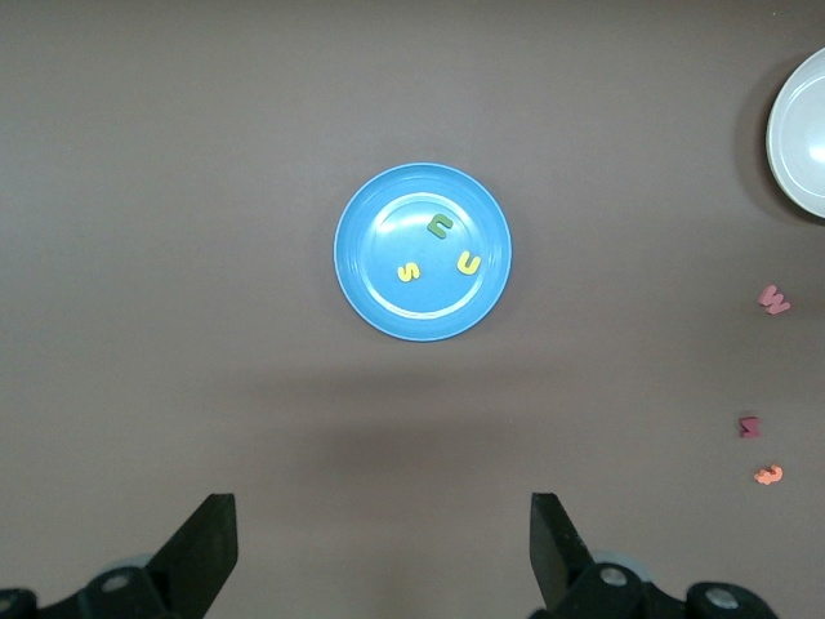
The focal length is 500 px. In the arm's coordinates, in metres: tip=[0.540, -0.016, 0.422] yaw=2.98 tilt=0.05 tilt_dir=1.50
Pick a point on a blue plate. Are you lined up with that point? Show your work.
Blue plate: pixel (422, 237)
Where the gripper would land: (406, 318)
Offset right in the image: about 0.021 m
Offset up in the image: about 0.091 m
Image right, in the arm's axes = (cos(yaw), sin(yaw)) = (cos(2.98), sin(2.98)) = (-0.987, 0.161)
Image up, in the arm's axes = (-sin(yaw), cos(yaw)) = (-0.161, -0.987)
Move = offset right * image right + offset up * image up = 0.021 * (-0.987, 0.161) + 0.091 * (-0.161, -0.987) = (-0.035, -0.086) m
Goal = tip + move = (0.540, -0.016) + (-0.035, -0.086) = (0.505, -0.102) m
Length of the move = sqrt((-0.035)^2 + (-0.086)^2) = 0.093 m
Lined up (within 0.02 m)? 0.093 >= 0.02, so no
